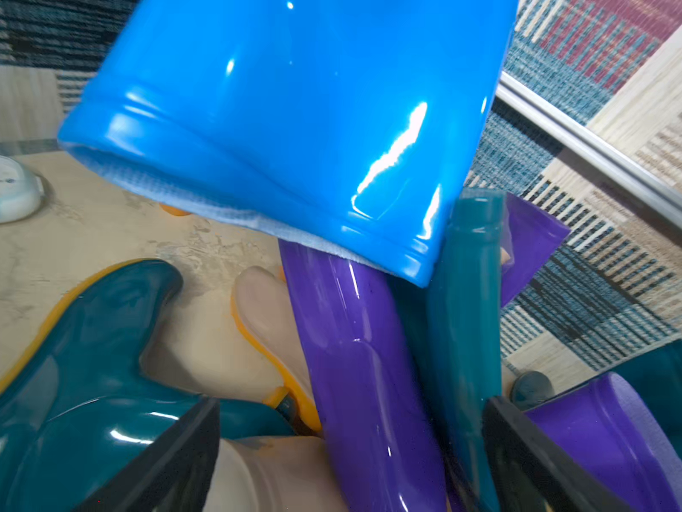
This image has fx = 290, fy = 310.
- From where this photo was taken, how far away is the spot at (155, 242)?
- 455 mm
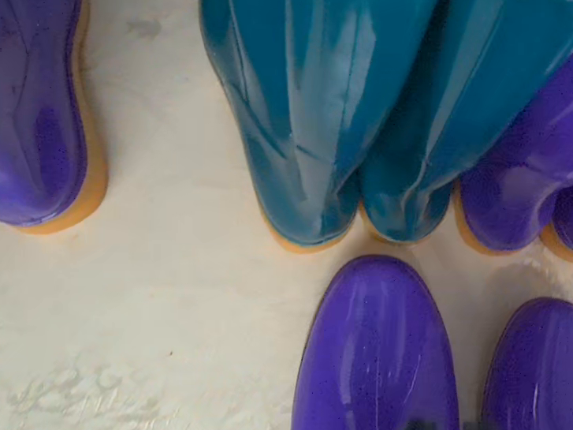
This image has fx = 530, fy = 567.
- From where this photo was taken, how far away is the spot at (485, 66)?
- 142 mm
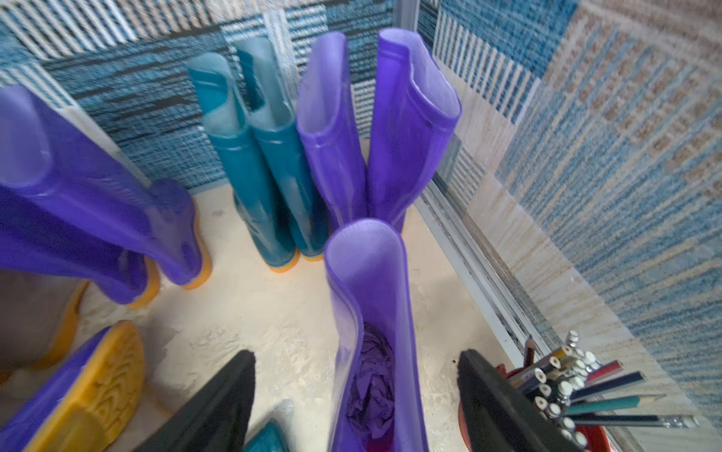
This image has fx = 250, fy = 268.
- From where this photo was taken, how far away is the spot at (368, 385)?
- 277 mm
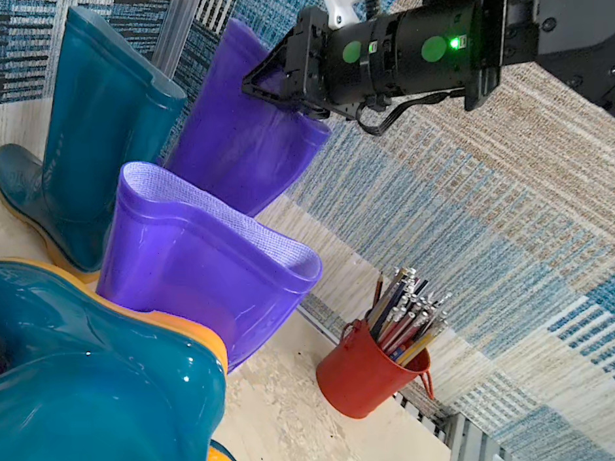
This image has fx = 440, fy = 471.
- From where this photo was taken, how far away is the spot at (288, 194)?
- 803 mm
